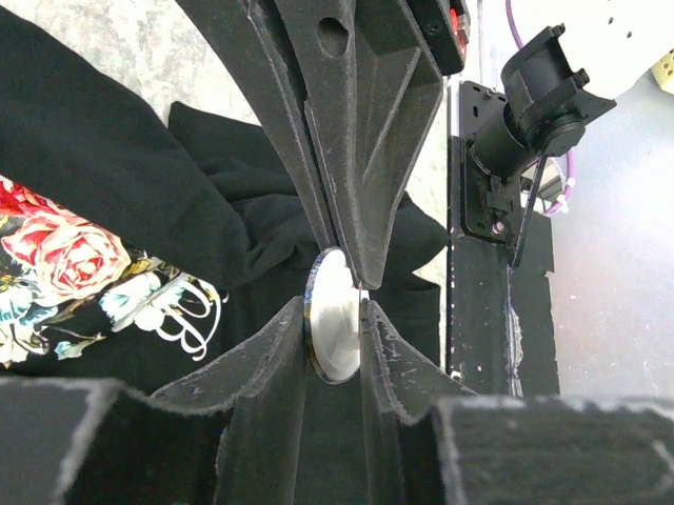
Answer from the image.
Which is the more faraway one, the point at [5, 389] or the garment seen at [66, 158]?
Between the garment seen at [66, 158] and the point at [5, 389], the one that lies farther from the camera is the garment seen at [66, 158].
Give me the range from the camera to the point at [238, 261]. Measure in m.
From the lens, the point at [238, 261] is about 0.271 m away.
0.9 m — is the point at [554, 72] closer than that to the camera?
yes
What's the depth of the point at [600, 245] in this frame? Measure in m.
Along the camera's viewing axis, the point at [600, 245] is 0.507 m out.
What's nearer the camera in this picture, the point at [334, 375] or the point at [595, 179]?
Between the point at [334, 375] and the point at [595, 179], the lens is nearest to the point at [334, 375].
How far would I have to move to get from the garment seen at [66, 158] to the point at [595, 179] in a straight line? Measure in m.
The straight-line distance between the garment seen at [66, 158] and the point at [595, 179] is 0.555 m.
From the camera, how far is the point at [223, 284]? Measure in m.
In camera coordinates, the point at [223, 284] has a depth of 0.275 m.
How far is the point at [600, 245] to the point at [334, 375]? Measure in m.
The real-world distance between the point at [600, 245] and the point at [334, 375] is approximately 0.480 m.
